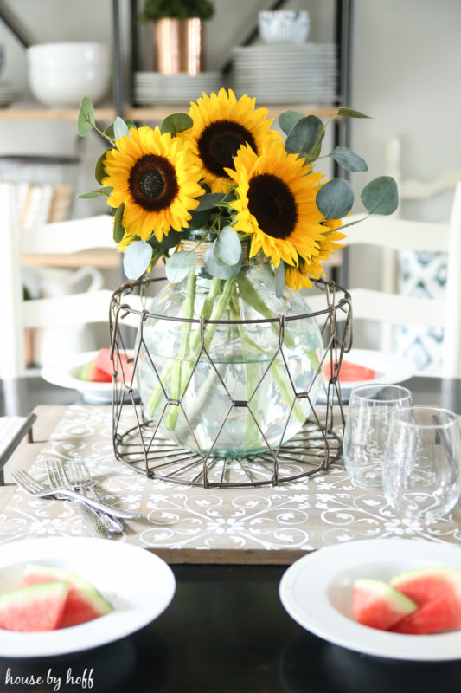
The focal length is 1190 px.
(1) Please, the length of the stemless wine glass located at 370,430 in feet? Leave out the unit.
Solution: 0.4
(2) i need the depth for the stemless wine glass located at 370,430
In feet, please. Leave out the unit.
Solution: 4.6
(3) Does the glass mason jar vase surpass 0.31 feet in width? (yes/no)
Solution: Yes.
(4) Checking: how far is the silver fork located at 67,494 from my camera right now in feet? Leave out the unit.
Solution: 4.5
